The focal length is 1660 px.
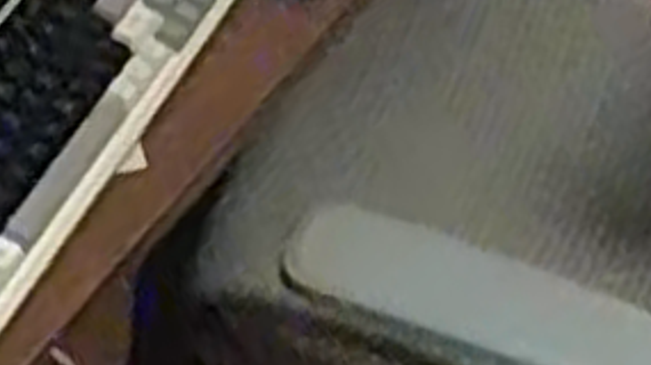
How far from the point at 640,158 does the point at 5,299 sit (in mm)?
801

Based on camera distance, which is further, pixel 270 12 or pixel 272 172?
pixel 272 172

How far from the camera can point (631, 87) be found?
1521 millimetres

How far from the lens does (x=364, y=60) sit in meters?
1.472

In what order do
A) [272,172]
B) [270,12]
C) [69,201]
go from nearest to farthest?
[69,201] < [270,12] < [272,172]

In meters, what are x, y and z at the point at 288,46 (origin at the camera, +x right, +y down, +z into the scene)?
(-0.024, -0.088, 1.079)

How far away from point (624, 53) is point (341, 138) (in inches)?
10.57

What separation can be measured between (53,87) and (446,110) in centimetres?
60.4

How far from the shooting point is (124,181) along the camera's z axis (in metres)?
0.979

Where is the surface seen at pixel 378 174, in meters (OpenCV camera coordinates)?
(0.047, -0.007, 1.505)

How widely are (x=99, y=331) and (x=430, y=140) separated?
0.523m

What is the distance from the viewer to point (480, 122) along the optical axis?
1516 millimetres

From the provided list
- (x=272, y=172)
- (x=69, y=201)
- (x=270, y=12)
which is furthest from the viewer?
(x=272, y=172)

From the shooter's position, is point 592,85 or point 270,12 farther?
point 592,85

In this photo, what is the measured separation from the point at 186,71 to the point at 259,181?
45.9 centimetres

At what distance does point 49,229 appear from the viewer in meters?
0.914

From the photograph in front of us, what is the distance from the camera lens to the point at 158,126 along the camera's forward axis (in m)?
0.996

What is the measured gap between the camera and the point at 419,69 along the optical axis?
148.9 centimetres

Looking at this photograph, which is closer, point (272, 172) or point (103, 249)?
point (103, 249)

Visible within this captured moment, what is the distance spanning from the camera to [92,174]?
94.8 cm

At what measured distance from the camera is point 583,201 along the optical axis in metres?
1.537

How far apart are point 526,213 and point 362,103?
0.618 feet

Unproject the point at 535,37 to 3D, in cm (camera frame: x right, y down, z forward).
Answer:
(18.9, -13.1, 150.1)
